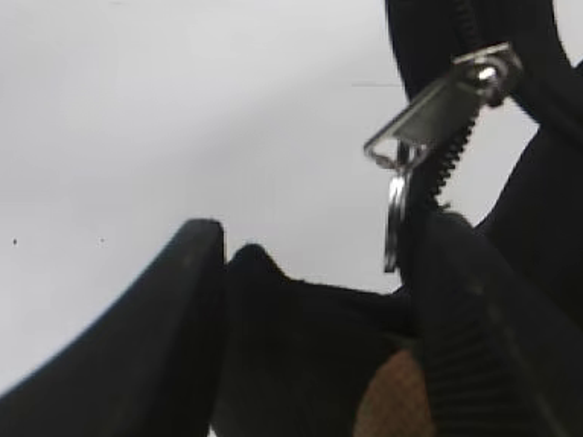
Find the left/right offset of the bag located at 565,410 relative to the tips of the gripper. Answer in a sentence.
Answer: To be in line with the bag located at 565,410, the fingertips should slide 2.1 centimeters to the right.
